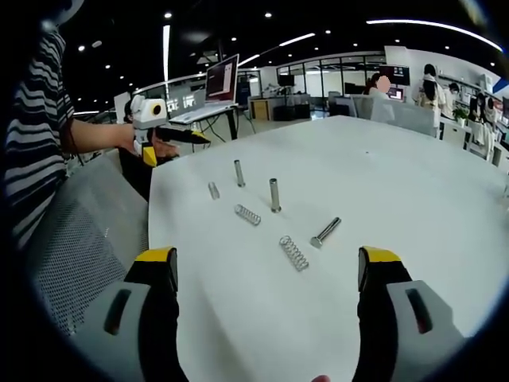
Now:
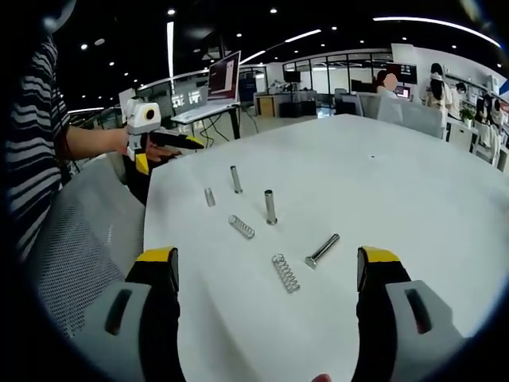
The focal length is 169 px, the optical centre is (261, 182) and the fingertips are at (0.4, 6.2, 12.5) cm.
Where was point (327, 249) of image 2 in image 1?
[331, 231]
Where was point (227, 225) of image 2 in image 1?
[232, 214]
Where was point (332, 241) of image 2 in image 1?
[334, 224]
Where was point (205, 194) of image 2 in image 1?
[209, 188]
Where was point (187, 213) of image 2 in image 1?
[191, 207]
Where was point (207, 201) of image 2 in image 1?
[212, 195]
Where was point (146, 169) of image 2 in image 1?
[154, 161]
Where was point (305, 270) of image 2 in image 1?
[311, 250]
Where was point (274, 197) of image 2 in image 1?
[278, 186]
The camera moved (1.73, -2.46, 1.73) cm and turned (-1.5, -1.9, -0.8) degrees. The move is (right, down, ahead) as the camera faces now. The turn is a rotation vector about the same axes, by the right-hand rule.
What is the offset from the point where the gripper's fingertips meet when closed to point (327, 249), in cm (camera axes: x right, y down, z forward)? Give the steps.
Same point in image 1: (331, 231)
Lens distortion: too large to triangulate
Depth by eye ≈ 20.5 cm
Right of the camera ≈ 9.1 cm
Down from the camera ≈ 9.2 cm
From the fingertips = (right, down, depth) − fingertips = (9.1, 9.2, 20.5) − (0.4, 6.2, 12.5) = (8.7, 3.0, 8.0) cm
Would the fingertips close on that exact spot? no
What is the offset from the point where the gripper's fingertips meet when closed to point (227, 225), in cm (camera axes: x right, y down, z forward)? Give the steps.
Same point in image 1: (232, 214)
Lens distortion: too large to triangulate
Depth by eye ≈ 28.2 cm
Right of the camera ≈ -5.9 cm
Down from the camera ≈ 7.4 cm
From the fingertips = (right, down, depth) − fingertips = (-5.9, 7.4, 28.2) − (0.4, 6.2, 12.5) = (-6.3, 1.2, 15.7) cm
Would the fingertips close on that exact spot? no
